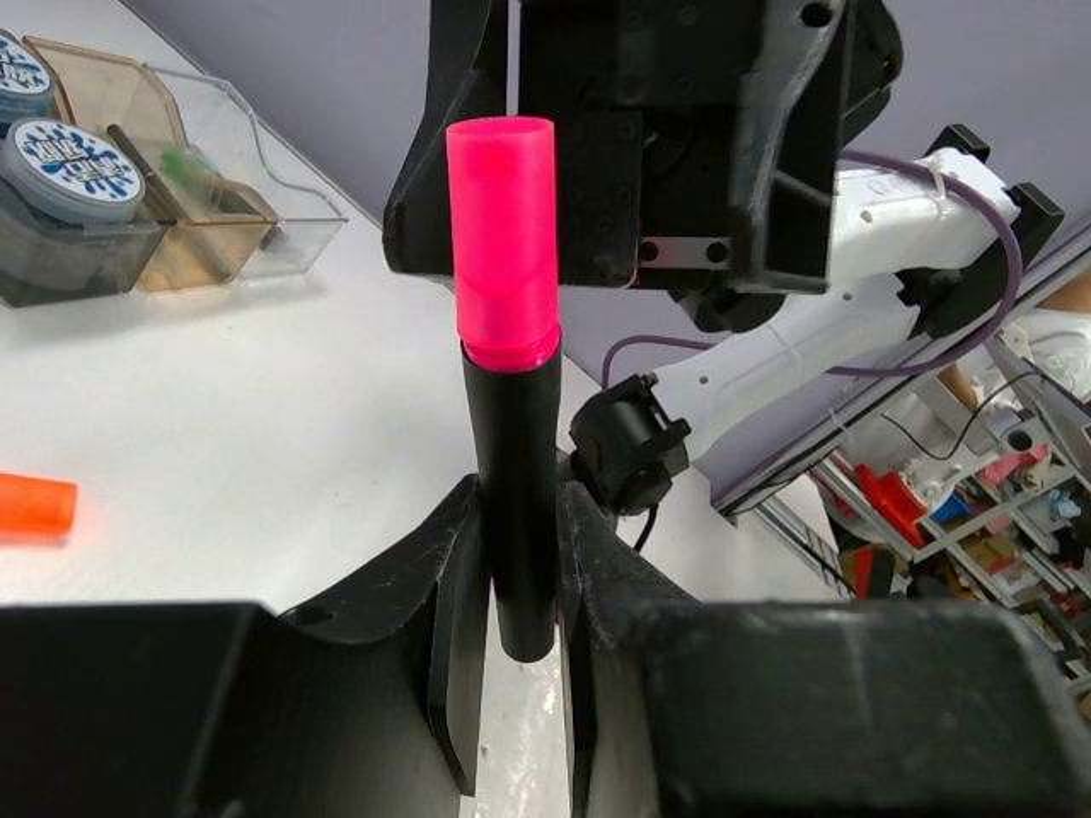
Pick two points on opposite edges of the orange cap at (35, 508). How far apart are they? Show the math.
True size ≈ 2.4 cm
Endpoints: (33, 534), (39, 479)
Size in the image = √((39 - 33)² + (534 - 479)²) = 55 px
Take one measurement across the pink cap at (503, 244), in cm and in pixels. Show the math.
True size ≈ 1.5 cm
Endpoints: (454, 247), (556, 241)
Size in the image = √((556 - 454)² + (247 - 241)²) = 102 px
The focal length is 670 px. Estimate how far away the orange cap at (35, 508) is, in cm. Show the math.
Depth = focal length × true size / size in the image = 670 × 2.4 / 55 = 29.2 cm
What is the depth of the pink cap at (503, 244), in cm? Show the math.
Depth = focal length × true size / size in the image = 670 × 1.5 / 102 = 9.9 cm
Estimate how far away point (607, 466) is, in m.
0.492
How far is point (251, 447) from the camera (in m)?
0.412
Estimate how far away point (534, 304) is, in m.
0.103
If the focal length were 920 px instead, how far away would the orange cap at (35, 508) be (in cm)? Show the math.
Depth = focal length × true size / size in the image = 920 × 2.4 / 55 = 40.1 cm
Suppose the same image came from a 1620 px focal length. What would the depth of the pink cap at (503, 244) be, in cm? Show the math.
Depth = focal length × true size / size in the image = 1620 × 1.5 / 102 = 23.8 cm
